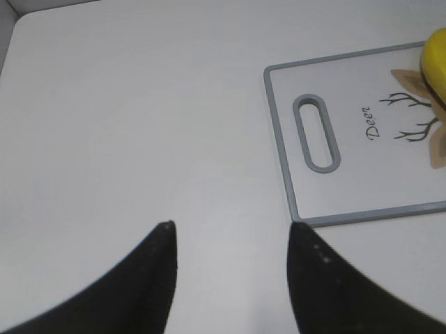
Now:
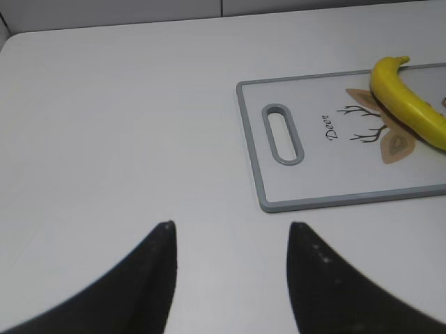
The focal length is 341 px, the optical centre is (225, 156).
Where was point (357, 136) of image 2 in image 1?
[402, 133]
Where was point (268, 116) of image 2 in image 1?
[300, 110]
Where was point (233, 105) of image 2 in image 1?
[260, 96]
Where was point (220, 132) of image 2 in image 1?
[247, 131]
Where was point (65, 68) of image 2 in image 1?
[80, 56]
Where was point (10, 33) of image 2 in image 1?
[17, 14]
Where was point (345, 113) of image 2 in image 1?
[389, 103]
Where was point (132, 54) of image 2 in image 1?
[148, 33]
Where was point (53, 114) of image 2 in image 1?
[73, 114]
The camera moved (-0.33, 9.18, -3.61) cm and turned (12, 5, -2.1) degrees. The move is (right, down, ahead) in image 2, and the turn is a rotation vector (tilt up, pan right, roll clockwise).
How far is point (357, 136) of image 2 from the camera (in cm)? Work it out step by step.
Match in image 1: (402, 133)
Lens distortion: small
Corrected for the turn = (402, 133) rotated by (-12, -5, 2.1) degrees = (367, 210)
Parallax in y = 210 − 136 = 74 px
Pixels from centre = 210 − 156 = 54 px
Depth = (focal length × move down − pixels from centre × move ahead) / parallax = (341 × 9.18 − 54 × (-3.61)) / 74 = (3130.38 − (-194.94)) / 74 = 3325.32 / 74 = 44.9 cm
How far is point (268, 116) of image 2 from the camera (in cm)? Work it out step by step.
Match in image 1: (300, 110)
Lens distortion: small
Corrected for the turn = (300, 110) rotated by (-12, -5, 2.1) degrees = (269, 184)
Parallax in y = 184 − 116 = 68 px
Pixels from centre = 184 − 156 = 28 px
Depth = (focal length × move down − pixels from centre × move ahead) / parallax = (341 × 9.18 − 28 × (-3.61)) / 68 = (3130.38 − (-101.08)) / 68 = 3231.46 / 68 = 47.5 cm
